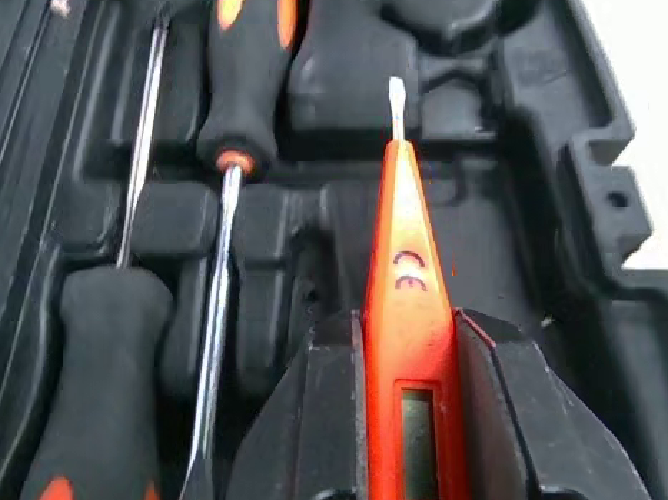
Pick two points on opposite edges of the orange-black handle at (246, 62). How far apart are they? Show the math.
Actual span ≈ 2.1 cm
Edge pixels: (208, 58), (286, 68)
Span in pixels = √((286 − 208)² + (68 − 58)²) = 79 px
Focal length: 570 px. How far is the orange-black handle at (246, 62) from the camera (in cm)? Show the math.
Distance = focal length × actual span / span in pixels = 570 × 2.1 / 79 = 15.2 cm
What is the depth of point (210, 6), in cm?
17.1
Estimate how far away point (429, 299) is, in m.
0.094
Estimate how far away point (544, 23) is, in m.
0.158
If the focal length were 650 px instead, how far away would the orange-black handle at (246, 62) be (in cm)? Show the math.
Distance = focal length × actual span / span in pixels = 650 × 2.1 / 79 = 17.3 cm
